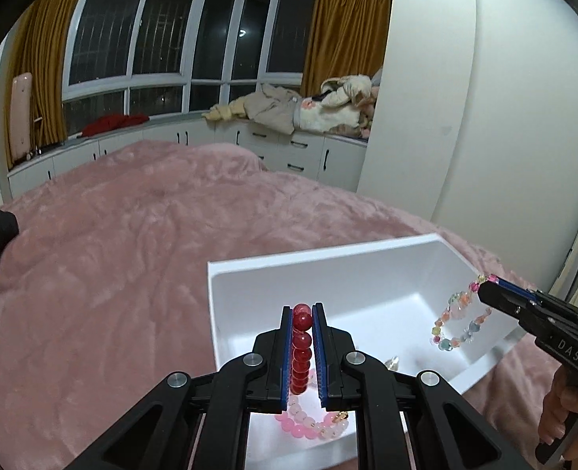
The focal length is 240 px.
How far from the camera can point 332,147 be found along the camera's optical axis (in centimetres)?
143.4

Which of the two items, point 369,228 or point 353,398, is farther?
point 369,228

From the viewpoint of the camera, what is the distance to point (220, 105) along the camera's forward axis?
72.39 inches

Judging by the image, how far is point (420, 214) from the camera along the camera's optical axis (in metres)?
0.99

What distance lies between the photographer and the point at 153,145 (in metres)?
0.88

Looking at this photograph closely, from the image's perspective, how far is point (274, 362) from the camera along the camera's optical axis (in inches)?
3.07

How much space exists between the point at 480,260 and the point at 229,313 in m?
0.52

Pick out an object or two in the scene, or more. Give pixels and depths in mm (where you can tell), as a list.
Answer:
- multicoloured bead bracelet [459, 323]
- pink bed cover [117, 255]: 306 mm
- pale pink bracelet [315, 425]
- white box [335, 264]: 240 mm
- red bead bracelet [299, 350]

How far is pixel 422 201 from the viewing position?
0.96 m

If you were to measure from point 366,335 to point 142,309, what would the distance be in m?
0.28

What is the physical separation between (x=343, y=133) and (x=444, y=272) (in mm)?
1286

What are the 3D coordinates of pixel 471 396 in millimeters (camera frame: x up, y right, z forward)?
(-182, 210, 172)

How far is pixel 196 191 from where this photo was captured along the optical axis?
0.52m

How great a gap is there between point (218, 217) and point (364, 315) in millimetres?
301

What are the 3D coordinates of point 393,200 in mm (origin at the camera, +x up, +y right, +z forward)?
(165, 479, 1039)

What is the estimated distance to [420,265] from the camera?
0.29m

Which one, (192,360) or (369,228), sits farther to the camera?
(369,228)

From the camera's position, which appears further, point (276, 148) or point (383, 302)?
point (276, 148)
